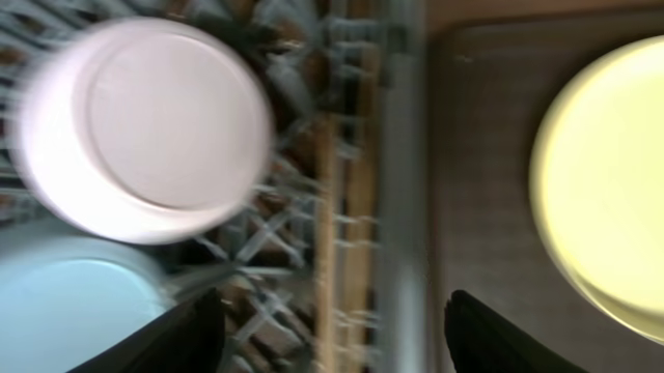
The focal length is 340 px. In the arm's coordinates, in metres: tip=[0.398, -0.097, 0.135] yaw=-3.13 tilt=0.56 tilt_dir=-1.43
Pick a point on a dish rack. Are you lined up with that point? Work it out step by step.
Dish rack: pixel (322, 285)
Where the gripper would land: (349, 257)
Error right in the image ≈ -0.018 m
Error up in the image ≈ -0.019 m
Image right, in the arm's axes = (cos(yaw), sin(yaw)) = (cos(-3.13), sin(-3.13)) = (-1.000, -0.012)
Image up, in the arm's axes = (-sin(yaw), cos(yaw)) = (0.012, -1.000)
Move = error right · image right + error up · image up = -0.018 · (-1.000, -0.012) + (-0.019) · (0.012, -1.000) = (0.018, 0.019) m
Target = tip + move = (0.398, -0.097) + (0.018, 0.019) = (0.416, -0.078) m
Length of the move = √(0.018² + 0.019²) = 0.026 m
Lined up (within 0.02 m)? 0.026 ≥ 0.02, so no
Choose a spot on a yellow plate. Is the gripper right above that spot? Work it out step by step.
Yellow plate: pixel (598, 154)
Where the gripper would land: (349, 257)
Error right in the image ≈ 0.163 m
Error up in the image ≈ 0.068 m
Image right, in the arm's axes = (cos(yaw), sin(yaw)) = (cos(-3.13), sin(-3.13)) = (-1.000, -0.012)
Image up, in the arm's axes = (-sin(yaw), cos(yaw)) = (0.012, -1.000)
Move = error right · image right + error up · image up = 0.163 · (-1.000, -0.012) + 0.068 · (0.012, -1.000) = (-0.162, -0.070) m
Target = tip + move = (0.398, -0.097) + (-0.162, -0.070) = (0.236, -0.167) m
Length of the move = √((-0.162)² + (-0.070)²) = 0.176 m
Lined up (within 0.02 m)? 0.176 ≥ 0.02, so no
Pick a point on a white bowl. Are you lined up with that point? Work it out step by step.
White bowl: pixel (141, 125)
Where the gripper would land: (349, 257)
Error right in the image ≈ -0.084 m
Error up in the image ≈ 0.063 m
Image right, in the arm's axes = (cos(yaw), sin(yaw)) = (cos(-3.13), sin(-3.13)) = (-1.000, -0.012)
Image up, in the arm's axes = (-sin(yaw), cos(yaw)) = (0.012, -1.000)
Move = error right · image right + error up · image up = -0.084 · (-1.000, -0.012) + 0.063 · (0.012, -1.000) = (0.085, -0.062) m
Target = tip + move = (0.398, -0.097) + (0.085, -0.062) = (0.483, -0.159) m
Length of the move = √(0.085² + (-0.062)²) = 0.105 m
Lined up (within 0.02 m)? 0.105 ≥ 0.02, so no
